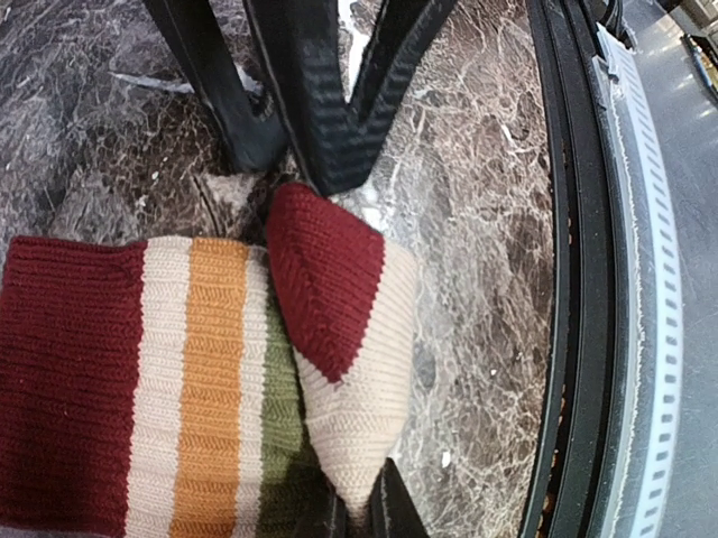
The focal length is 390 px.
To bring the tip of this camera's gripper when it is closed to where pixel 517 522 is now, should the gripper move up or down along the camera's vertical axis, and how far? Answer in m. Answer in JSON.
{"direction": "down", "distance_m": 0.044}

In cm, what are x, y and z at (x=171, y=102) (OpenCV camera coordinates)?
(-5.8, -5.4, 10.8)

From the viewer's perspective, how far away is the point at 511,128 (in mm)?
154

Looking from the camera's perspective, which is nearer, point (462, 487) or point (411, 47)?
point (411, 47)

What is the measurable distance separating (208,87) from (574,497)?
19.7cm

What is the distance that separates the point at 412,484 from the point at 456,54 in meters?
0.18

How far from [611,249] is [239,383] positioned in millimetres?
178

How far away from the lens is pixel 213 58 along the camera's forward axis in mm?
80

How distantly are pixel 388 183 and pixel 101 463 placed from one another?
118mm

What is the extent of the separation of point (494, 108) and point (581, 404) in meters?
0.13

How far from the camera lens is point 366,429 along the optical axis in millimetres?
78

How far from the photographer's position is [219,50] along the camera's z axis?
81 mm

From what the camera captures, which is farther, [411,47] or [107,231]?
[107,231]

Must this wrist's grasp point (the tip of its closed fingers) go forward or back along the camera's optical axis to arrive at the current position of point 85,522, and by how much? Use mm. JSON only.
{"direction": "back", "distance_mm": 24}

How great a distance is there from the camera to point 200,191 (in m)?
0.10

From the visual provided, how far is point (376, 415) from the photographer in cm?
7.9

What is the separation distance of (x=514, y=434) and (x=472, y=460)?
2.0 centimetres

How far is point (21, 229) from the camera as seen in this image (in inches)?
3.33

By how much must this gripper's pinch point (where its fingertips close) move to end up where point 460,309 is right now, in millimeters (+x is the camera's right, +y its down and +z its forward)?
(35, -39, 34)

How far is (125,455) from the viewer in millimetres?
74

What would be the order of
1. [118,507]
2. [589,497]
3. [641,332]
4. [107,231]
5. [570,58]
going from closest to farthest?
[118,507], [107,231], [589,497], [641,332], [570,58]

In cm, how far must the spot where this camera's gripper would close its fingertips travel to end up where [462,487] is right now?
4.6

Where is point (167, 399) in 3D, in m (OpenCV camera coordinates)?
(-0.043, 0.030, 0.081)

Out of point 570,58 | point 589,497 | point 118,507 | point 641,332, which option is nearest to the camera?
point 118,507

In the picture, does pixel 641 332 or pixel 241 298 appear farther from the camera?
pixel 641 332

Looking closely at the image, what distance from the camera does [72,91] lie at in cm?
9.7

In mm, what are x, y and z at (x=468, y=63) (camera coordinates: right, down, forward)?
(55, -97, 156)
